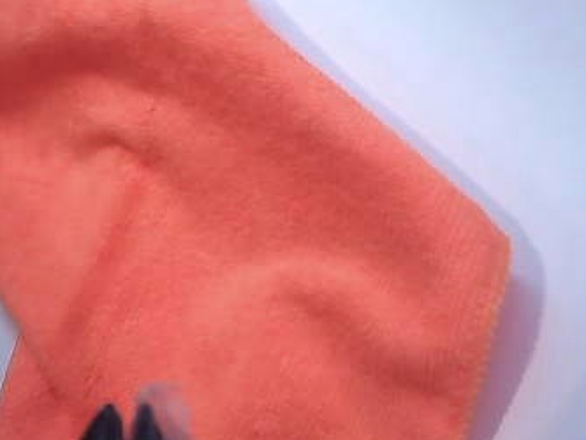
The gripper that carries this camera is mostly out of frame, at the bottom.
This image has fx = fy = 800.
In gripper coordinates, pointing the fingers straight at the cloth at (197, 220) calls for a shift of 0.3 cm to the right and 10.1 cm down.
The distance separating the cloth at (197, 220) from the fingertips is 18.9 cm.
